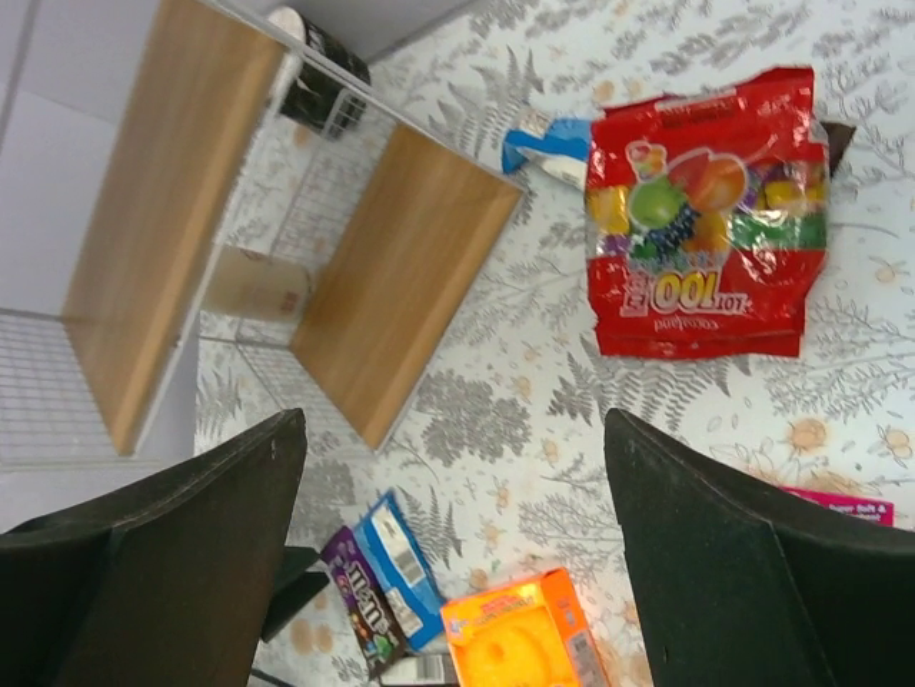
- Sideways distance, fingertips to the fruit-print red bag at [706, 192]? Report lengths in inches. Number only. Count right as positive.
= +6.0
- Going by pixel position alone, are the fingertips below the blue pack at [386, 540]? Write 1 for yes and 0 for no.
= 0
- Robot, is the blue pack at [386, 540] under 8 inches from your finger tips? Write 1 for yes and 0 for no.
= 0
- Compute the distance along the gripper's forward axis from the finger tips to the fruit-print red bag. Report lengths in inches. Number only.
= 8.3
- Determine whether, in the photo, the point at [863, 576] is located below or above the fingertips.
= below
